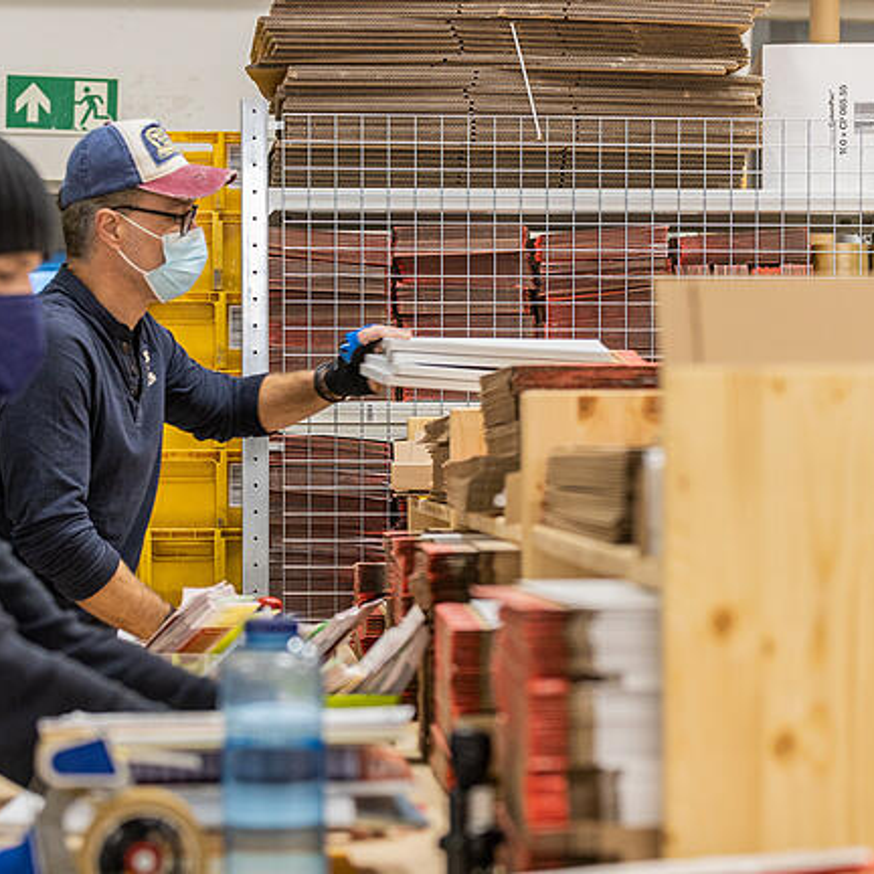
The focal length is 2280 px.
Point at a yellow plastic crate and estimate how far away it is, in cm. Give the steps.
Position in the image: (185, 561)
Edge pixels: (140, 573), (235, 543)
Span in the image = √((235 − 140)² + (573 − 543)²) = 100 px
Real span ≈ 21.3 cm
Distance = focal length × real span ÷ span in the image = 2280 × 21.3 ÷ 100 = 485.6 cm
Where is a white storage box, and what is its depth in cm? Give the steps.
Position in the image: (834, 120)
Edge pixels: (822, 195), (844, 45)
Span in the image = √((844 − 822)² + (195 − 45)²) = 152 px
Real span ≈ 28.6 cm
Distance = focal length × real span ÷ span in the image = 2280 × 28.6 ÷ 152 = 429.0 cm
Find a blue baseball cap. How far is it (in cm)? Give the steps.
Position in the image: (136, 164)
Edge pixels: (69, 160), (235, 172)
Span in the image = √((235 − 69)² + (172 − 160)²) = 166 px
Real span ≈ 26.1 cm
Distance = focal length × real span ÷ span in the image = 2280 × 26.1 ÷ 166 = 358.5 cm
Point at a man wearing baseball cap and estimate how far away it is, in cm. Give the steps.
Position in the image: (122, 379)
Edge pixels: (77, 605), (170, 140)
Span in the image = √((170 − 77)² + (605 − 140)²) = 474 px
Real span ≈ 74.6 cm
Distance = focal length × real span ÷ span in the image = 2280 × 74.6 ÷ 474 = 358.8 cm
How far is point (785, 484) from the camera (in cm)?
215.0
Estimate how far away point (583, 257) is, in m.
4.045
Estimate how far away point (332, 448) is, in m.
4.129
